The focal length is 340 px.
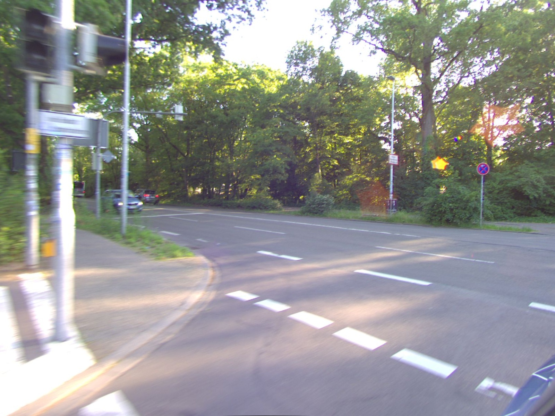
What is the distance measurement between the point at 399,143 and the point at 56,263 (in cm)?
3052

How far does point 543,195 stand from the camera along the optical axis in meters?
23.1

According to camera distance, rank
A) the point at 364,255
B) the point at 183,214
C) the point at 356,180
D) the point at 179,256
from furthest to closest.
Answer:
the point at 356,180
the point at 183,214
the point at 364,255
the point at 179,256

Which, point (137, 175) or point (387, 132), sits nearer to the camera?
point (387, 132)

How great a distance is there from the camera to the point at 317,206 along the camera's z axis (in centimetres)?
2469

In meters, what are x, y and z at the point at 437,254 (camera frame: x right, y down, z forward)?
(4.00, 1.11, 8.75)

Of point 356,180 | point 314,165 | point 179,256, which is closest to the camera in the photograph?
point 179,256

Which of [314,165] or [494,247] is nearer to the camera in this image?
[494,247]

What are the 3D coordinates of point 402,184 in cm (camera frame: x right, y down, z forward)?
(972, -175, 2707)

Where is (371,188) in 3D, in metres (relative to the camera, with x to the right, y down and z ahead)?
(8.40, -1.69, 31.04)

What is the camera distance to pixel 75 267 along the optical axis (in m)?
6.20

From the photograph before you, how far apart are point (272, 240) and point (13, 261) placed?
261 inches

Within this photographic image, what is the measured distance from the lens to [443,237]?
38.1 ft

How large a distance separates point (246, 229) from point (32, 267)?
339 inches

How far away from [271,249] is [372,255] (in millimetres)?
2649

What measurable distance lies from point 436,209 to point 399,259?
1271 centimetres

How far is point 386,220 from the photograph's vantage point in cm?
2098

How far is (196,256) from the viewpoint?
806 cm

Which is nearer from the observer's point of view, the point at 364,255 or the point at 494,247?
the point at 364,255

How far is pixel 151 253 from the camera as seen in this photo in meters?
8.06

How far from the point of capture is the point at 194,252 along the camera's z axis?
8412 millimetres

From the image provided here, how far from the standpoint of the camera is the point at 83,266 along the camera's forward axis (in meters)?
6.31

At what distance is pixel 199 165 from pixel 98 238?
26.7 m
